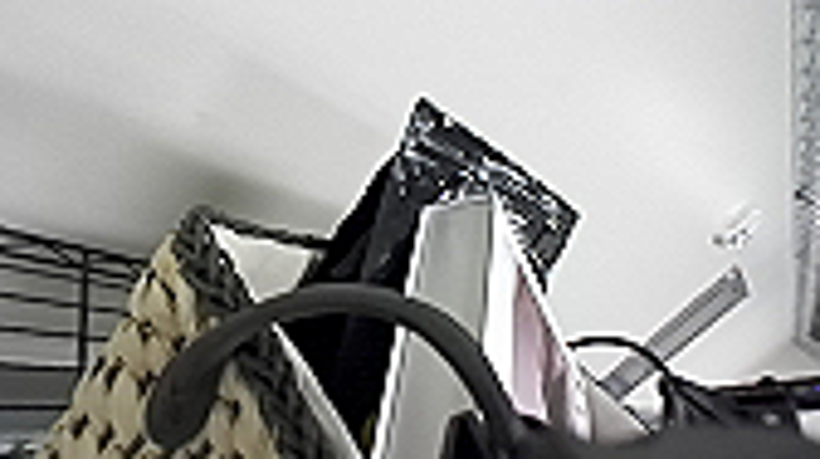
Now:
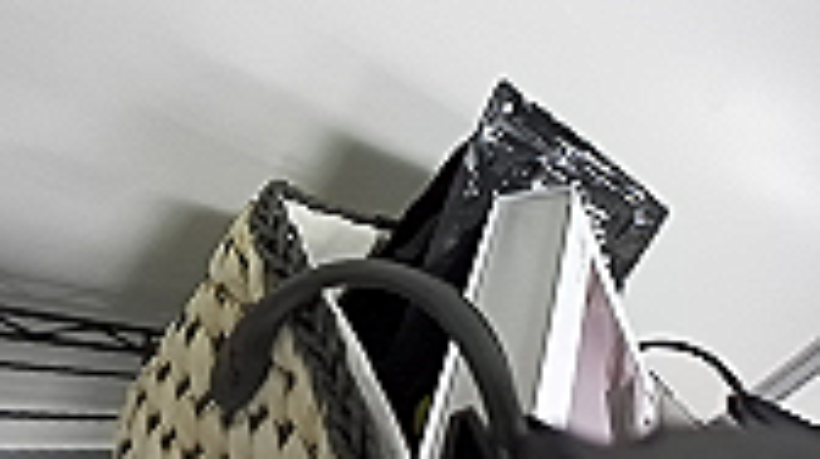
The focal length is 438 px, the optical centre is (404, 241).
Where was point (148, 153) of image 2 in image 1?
[89, 109]
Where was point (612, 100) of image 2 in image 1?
[473, 85]
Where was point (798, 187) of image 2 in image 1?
[643, 165]
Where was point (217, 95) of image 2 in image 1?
[145, 65]
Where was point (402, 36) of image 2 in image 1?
[294, 27]
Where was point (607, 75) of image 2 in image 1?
[466, 65]
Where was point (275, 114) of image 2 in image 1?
[194, 83]
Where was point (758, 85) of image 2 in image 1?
[594, 79]
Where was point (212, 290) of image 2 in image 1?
moved
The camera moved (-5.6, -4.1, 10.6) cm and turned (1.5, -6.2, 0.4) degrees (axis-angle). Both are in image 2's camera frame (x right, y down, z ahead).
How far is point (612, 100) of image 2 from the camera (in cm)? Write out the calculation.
Match in image 1: (473, 85)
Lens distortion: small
Without the rotation = (473, 85) rotated by (-1.5, 6.2, -0.4) degrees = (521, 94)
Parallax in x = 521 - 612 = -91 px
Pixels from centre = 521 - 404 = 117 px
Depth = (focal length × move right - pixels from centre × move ahead) / parallax = (438 × (-5.6) - 117 × 10.6) / (-91) = (-2452.8 - 1240.2) / (-91) = -3693 / (-91) = 40.6 cm
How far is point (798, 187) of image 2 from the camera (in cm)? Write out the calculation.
Match in image 1: (643, 165)
Lens distortion: small
Without the rotation = (643, 165) rotated by (-1.5, 6.2, -0.4) degrees = (707, 170)
Parallax in x = 707 - 798 = -91 px
Pixels from centre = 707 - 404 = 303 px
Depth = (focal length × move right - pixels from centre × move ahead) / parallax = (438 × (-5.6) - 303 × 10.6) / (-91) = (-2452.8 - 3211.8) / (-91) = -5664.6 / (-91) = 62.2 cm
